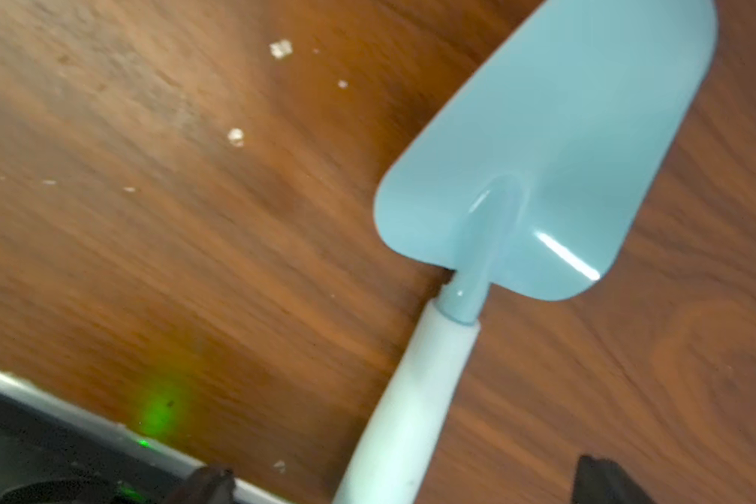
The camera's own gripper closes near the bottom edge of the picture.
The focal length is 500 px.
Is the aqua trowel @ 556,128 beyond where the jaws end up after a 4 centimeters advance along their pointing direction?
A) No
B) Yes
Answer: B
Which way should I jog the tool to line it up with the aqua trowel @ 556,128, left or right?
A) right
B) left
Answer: A
